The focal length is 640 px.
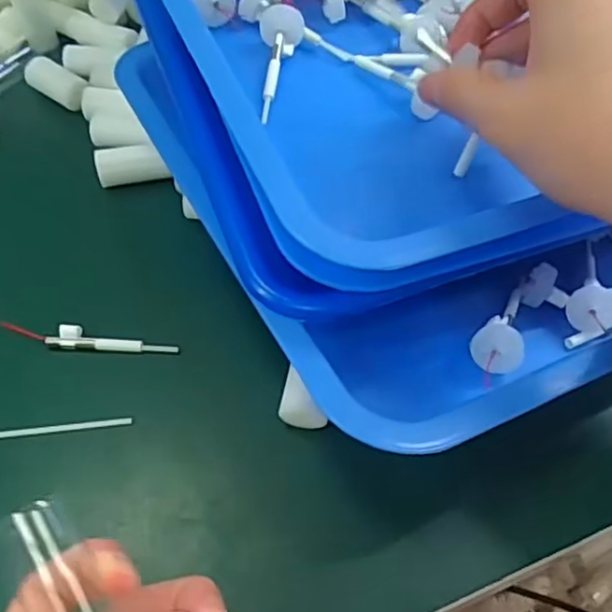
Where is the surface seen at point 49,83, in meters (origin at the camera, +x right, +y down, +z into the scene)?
(-0.160, -0.139, 0.411)

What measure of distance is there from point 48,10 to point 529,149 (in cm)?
37.0

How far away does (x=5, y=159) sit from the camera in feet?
1.279

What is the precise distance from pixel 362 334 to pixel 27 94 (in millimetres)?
284

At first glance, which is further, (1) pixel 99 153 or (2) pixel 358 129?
(1) pixel 99 153

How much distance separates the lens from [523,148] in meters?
0.209

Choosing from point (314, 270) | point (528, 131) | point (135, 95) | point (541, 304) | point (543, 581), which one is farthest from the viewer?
point (543, 581)

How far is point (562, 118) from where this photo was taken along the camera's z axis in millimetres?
196

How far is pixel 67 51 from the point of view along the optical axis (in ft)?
1.383

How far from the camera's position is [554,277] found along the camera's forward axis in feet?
0.940

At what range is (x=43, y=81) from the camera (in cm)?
41.3

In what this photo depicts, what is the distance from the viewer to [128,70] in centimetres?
34.9

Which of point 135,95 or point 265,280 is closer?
point 265,280

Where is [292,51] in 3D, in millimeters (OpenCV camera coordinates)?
(-6, -122, 311)

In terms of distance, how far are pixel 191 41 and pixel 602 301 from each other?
0.210 m

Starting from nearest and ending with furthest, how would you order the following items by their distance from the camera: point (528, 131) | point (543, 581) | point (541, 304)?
1. point (528, 131)
2. point (541, 304)
3. point (543, 581)

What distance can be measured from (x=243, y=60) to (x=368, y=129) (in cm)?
8.4

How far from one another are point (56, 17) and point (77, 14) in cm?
1.4

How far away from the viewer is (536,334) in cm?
29.0

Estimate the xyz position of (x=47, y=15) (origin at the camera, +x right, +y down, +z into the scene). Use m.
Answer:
(-0.173, -0.195, 0.441)

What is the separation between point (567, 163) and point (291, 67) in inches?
6.23

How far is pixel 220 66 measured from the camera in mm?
266
